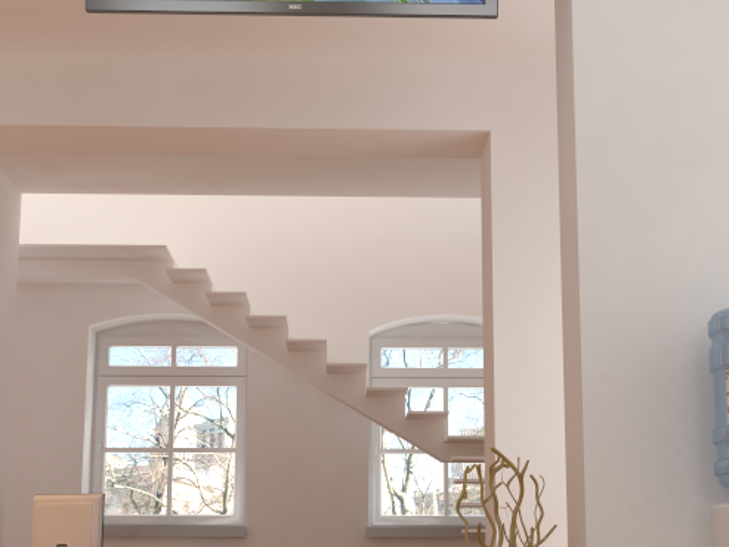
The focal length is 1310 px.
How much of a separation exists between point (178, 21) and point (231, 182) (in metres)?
2.85

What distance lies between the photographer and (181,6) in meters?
4.44

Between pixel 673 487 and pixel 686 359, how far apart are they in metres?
0.42

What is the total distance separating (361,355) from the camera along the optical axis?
422 inches

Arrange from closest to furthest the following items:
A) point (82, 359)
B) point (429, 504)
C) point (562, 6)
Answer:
point (562, 6) < point (82, 359) < point (429, 504)

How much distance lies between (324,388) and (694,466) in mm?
5956

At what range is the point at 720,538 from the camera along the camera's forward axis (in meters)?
3.85

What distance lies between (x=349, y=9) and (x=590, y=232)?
1104 millimetres

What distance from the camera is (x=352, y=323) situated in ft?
35.4

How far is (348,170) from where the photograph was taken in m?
9.11

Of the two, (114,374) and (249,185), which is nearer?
(249,185)

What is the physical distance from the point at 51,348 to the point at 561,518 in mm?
5473

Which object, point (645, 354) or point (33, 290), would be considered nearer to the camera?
point (645, 354)

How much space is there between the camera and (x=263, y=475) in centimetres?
1051

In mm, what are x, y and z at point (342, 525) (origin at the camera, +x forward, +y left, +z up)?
(10430, 177, -2016)

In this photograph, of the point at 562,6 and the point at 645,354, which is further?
the point at 562,6

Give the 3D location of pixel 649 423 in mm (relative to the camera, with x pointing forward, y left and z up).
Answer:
(4231, -926, -487)

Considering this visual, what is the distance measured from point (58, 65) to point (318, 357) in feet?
12.1

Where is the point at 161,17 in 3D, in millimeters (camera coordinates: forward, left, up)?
(6579, 1007, 1275)

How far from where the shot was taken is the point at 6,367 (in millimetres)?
9280

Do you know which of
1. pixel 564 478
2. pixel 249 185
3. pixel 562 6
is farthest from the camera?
pixel 249 185

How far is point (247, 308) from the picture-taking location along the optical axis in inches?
398

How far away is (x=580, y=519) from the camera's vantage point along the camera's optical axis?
4.25 m
